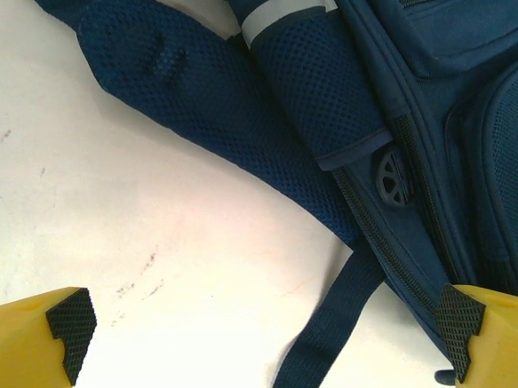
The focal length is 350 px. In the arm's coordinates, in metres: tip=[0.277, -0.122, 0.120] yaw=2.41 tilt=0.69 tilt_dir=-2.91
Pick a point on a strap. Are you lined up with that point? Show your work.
Strap: at (315, 350)
Going straight down, the gripper lands at: (183, 258)
Gap right in the picture ≈ 0.079 m
Gap up in the picture ≈ -0.059 m
Picture right, in the arm's axes = (cos(yaw), sin(yaw)) = (cos(2.41), sin(2.41)) = (-0.744, 0.668)
Picture up, in the arm's axes = (-sin(yaw), cos(yaw)) = (-0.668, -0.744)
Move = gap right * picture right + gap up * picture up = 0.079 * (-0.744, 0.668) + (-0.059) * (-0.668, -0.744) = (-0.019, 0.097) m
New position = tip + move = (0.277, -0.122) + (-0.019, 0.097) = (0.258, -0.025) m
Distance to move = sqrt((-0.019)^2 + 0.097^2) = 0.099 m
Lined up (within 0.02 m)? 0.099 >= 0.02, so no
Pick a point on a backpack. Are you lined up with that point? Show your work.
Backpack: at (372, 88)
Going straight down, the gripper lands at: (183, 258)
Gap right in the picture ≈ 0.084 m
Gap up in the picture ≈ 0.086 m
Picture right, in the arm's axes = (cos(yaw), sin(yaw)) = (cos(2.41), sin(2.41)) = (-0.744, 0.668)
Picture up, in the arm's axes = (-sin(yaw), cos(yaw)) = (-0.668, -0.744)
Move = gap right * picture right + gap up * picture up = 0.084 * (-0.744, 0.668) + 0.086 * (-0.668, -0.744) = (-0.120, -0.008) m
New position = tip + move = (0.277, -0.122) + (-0.120, -0.008) = (0.157, -0.130) m
Distance to move = sqrt((-0.120)^2 + (-0.008)^2) = 0.120 m
Lined up (within 0.02 m)? 0.120 >= 0.02, so no
